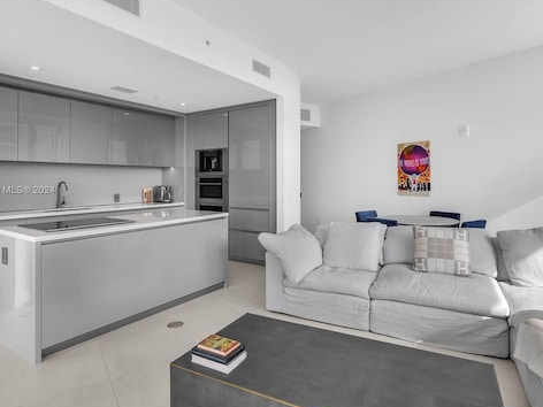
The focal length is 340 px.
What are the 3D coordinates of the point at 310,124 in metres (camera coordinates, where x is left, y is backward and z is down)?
(-0.82, -6.98, -1.67)

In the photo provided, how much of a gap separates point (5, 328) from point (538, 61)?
6.85m

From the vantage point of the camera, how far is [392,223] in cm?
500

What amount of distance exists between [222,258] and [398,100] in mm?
4252

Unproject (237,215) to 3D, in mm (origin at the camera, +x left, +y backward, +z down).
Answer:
(552, -5536, 190)

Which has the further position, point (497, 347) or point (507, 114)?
point (507, 114)

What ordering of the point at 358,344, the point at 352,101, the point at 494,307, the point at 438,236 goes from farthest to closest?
the point at 352,101 > the point at 438,236 > the point at 494,307 > the point at 358,344

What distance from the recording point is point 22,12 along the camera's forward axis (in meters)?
2.35

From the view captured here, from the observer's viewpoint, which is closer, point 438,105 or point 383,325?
point 383,325

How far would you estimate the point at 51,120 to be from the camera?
441 cm

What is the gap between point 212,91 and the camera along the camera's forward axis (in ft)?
14.7

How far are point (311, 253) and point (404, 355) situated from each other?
161 cm

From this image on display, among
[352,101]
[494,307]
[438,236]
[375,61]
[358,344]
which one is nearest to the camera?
[358,344]

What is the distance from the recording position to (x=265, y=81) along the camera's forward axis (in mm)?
4437

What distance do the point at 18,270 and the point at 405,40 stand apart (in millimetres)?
4593

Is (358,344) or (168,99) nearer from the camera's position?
(358,344)

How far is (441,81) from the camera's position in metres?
5.47

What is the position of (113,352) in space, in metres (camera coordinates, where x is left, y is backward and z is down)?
(1.21, -2.64, 1.14)

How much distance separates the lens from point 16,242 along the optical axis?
2581 mm

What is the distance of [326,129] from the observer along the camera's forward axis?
704 cm

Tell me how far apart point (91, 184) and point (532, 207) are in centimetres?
653

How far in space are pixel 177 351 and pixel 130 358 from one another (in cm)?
34

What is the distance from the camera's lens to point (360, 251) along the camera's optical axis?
3334 mm
